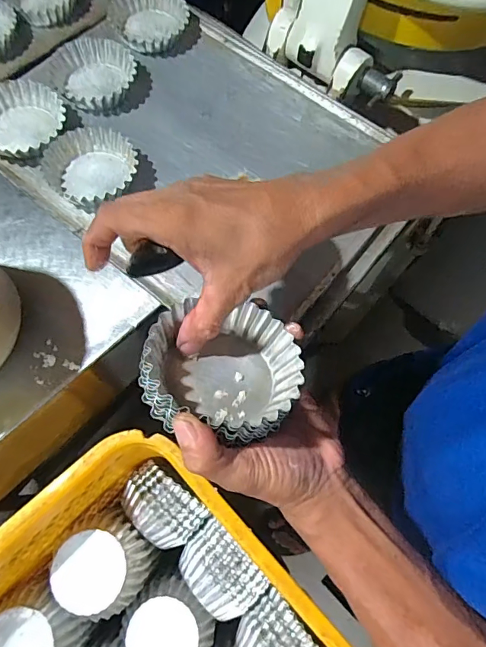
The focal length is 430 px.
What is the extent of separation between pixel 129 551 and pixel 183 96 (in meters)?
0.538

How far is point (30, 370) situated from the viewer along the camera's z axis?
45.9 centimetres

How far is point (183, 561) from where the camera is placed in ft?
1.594

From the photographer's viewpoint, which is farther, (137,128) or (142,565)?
(137,128)

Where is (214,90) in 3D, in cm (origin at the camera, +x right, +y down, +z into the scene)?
(-3.6, -29.4, 54.8)

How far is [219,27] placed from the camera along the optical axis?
597mm

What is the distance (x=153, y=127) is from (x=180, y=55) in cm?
12.7

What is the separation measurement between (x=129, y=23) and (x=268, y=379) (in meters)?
0.553

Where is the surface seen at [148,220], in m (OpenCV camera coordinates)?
(-0.056, -0.062, 0.259)

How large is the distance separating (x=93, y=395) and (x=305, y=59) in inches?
21.93

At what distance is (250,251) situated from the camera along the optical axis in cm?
26.2

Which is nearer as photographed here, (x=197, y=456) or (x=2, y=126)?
(x=197, y=456)

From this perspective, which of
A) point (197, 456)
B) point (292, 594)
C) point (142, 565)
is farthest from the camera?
point (142, 565)

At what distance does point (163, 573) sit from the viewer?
0.515 meters

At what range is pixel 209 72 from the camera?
0.559 m

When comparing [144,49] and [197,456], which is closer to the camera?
[197,456]

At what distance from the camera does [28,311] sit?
1.607ft

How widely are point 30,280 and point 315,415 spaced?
37.1 centimetres

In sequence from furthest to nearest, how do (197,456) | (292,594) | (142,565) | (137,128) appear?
(137,128) > (142,565) > (292,594) > (197,456)

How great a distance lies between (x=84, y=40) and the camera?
0.546 meters

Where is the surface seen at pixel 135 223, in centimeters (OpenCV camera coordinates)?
(-6.5, -6.1, 26.2)

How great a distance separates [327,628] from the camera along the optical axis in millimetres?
366

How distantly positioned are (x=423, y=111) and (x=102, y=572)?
0.747 metres
